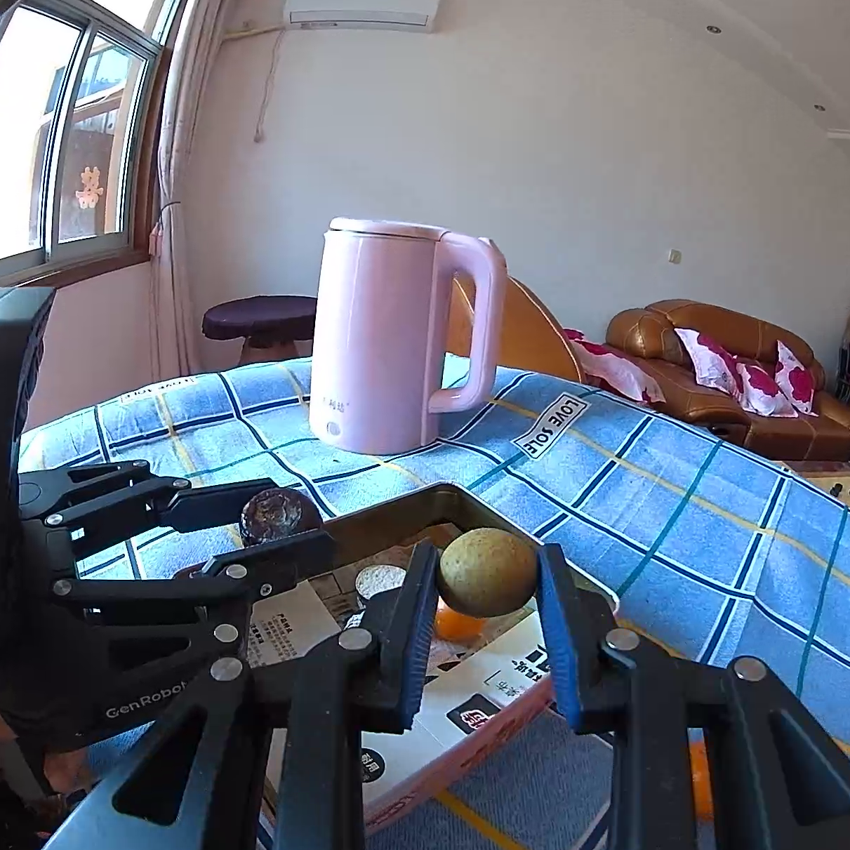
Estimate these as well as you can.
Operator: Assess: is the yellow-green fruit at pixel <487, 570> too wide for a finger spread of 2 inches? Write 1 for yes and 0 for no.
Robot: 0
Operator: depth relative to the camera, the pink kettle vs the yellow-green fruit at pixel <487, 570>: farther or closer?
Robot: farther
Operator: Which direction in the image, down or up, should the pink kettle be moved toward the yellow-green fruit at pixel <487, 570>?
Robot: down
